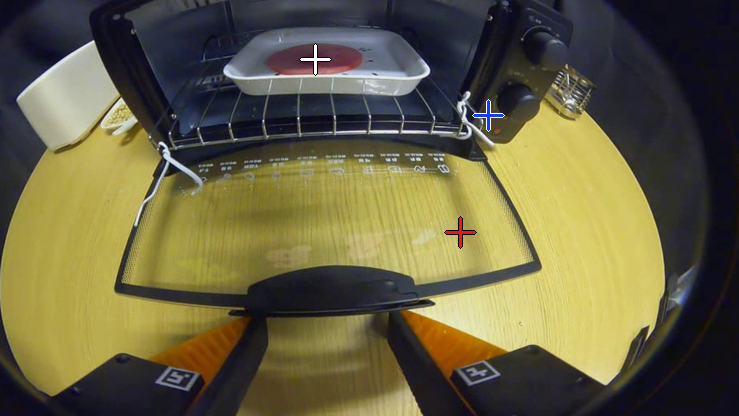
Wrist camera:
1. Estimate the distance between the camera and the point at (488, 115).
About 18.9 cm.
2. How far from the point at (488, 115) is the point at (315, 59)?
About 14.6 cm.
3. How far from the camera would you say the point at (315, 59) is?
About 16.7 cm.
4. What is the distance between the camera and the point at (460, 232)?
About 19.9 cm.
